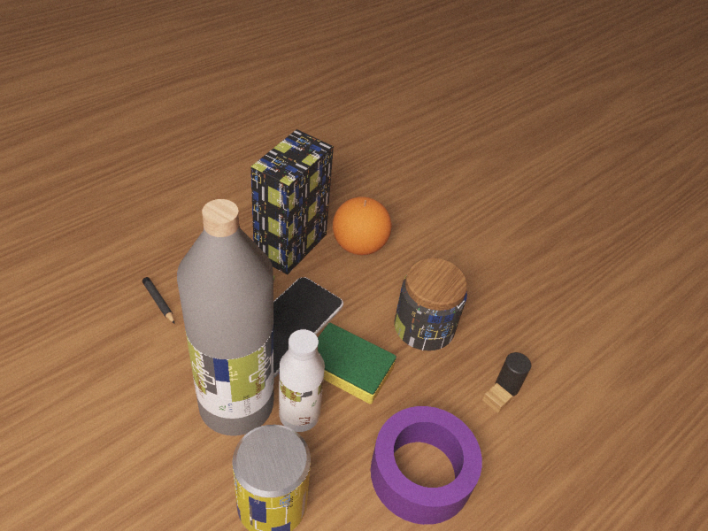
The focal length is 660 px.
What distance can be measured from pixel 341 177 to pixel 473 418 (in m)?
0.459

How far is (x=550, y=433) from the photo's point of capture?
2.617 ft

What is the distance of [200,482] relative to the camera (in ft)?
2.361

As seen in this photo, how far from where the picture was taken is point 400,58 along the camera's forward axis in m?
1.338

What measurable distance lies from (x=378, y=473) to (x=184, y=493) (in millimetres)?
208

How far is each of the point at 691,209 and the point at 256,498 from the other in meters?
0.869

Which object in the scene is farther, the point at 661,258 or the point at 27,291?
the point at 661,258

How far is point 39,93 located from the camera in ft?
3.797

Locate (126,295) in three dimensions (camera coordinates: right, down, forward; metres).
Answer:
(-0.301, 0.039, 0.881)

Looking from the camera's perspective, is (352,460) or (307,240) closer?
(352,460)

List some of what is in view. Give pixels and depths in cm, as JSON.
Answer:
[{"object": "pen", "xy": [157, 299], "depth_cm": 86.7}, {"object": "can", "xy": [272, 478], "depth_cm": 61.6}, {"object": "jar", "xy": [430, 303], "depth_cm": 79.2}, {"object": "cylinder", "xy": [513, 373], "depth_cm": 78.9}]

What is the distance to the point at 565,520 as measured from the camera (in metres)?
0.727

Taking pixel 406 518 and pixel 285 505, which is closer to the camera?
pixel 285 505

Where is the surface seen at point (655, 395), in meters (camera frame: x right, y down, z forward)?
(0.384, 0.165, 0.848)

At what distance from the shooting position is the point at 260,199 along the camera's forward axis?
0.854 m

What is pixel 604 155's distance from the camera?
1.181 metres

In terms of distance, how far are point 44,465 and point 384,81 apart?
89.0cm

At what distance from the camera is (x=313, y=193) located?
2.882 feet
